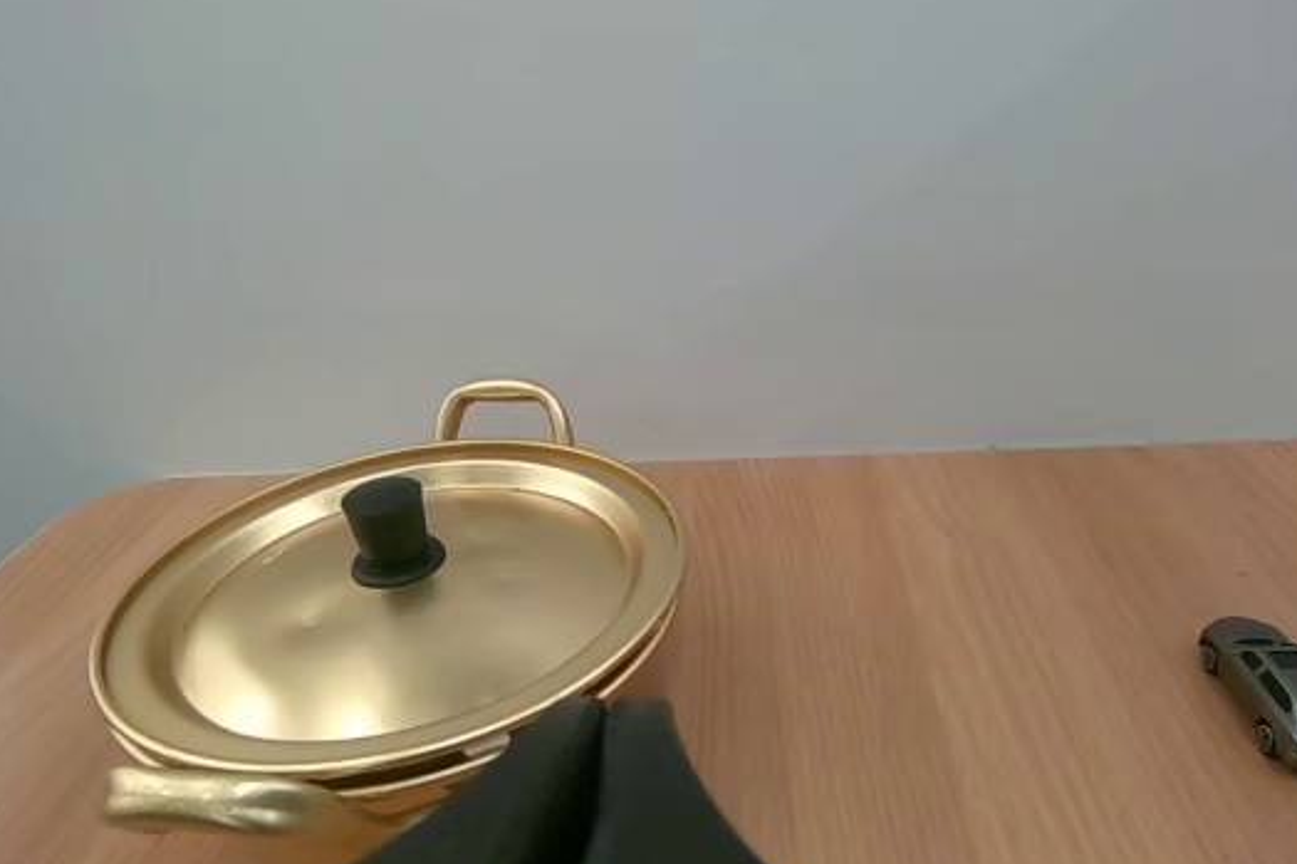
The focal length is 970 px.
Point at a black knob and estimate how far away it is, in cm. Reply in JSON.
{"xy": [394, 535], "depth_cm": 27.2}
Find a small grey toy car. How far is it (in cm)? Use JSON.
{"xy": [1285, 691], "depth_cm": 29.9}
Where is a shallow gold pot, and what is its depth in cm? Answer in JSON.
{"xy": [394, 627], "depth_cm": 26.0}
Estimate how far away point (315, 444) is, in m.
0.505
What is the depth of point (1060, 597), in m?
0.384
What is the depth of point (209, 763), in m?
0.221
